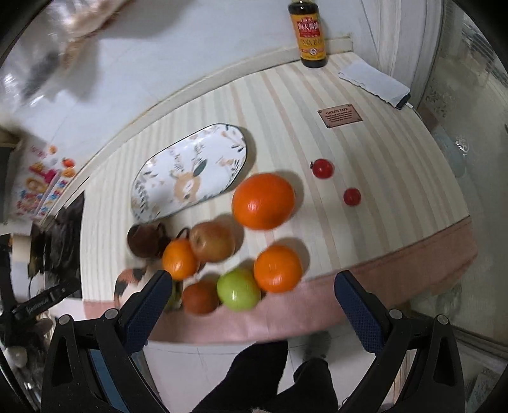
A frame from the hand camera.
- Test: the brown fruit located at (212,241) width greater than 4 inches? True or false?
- false
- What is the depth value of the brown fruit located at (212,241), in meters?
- 0.256 meters
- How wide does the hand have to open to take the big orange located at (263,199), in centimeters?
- 8.1 centimeters
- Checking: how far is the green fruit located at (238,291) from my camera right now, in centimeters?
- 23.6 centimeters
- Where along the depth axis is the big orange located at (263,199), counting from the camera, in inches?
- 9.6 inches
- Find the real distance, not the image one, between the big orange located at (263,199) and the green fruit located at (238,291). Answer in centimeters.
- 12.0 centimeters
